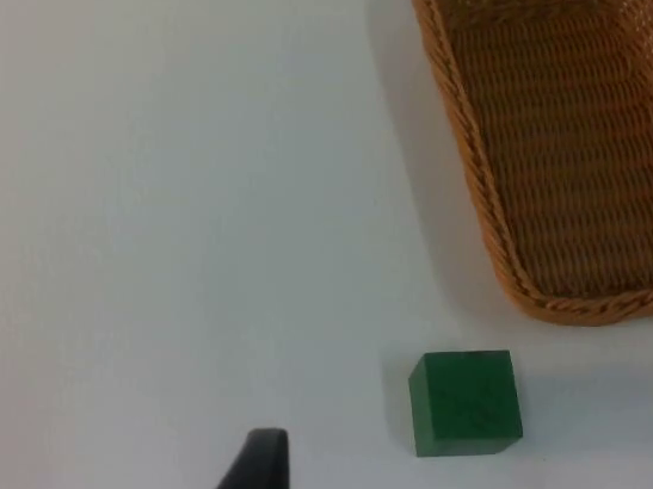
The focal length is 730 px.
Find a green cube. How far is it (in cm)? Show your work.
Position in the image: (466, 402)
Edge pixels: (410, 405), (519, 400)
Span in the image = sqrt((519 - 410)^2 + (405 - 400)^2) = 109 px
Physical span: about 6.4 cm
Depth = focal length * physical span / span in the image = 730 * 6.4 / 109 = 42.9 cm
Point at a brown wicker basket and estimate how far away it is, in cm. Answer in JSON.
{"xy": [496, 241], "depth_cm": 41.7}
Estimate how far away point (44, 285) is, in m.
0.460
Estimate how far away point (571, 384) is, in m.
0.451
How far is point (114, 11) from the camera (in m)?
0.555
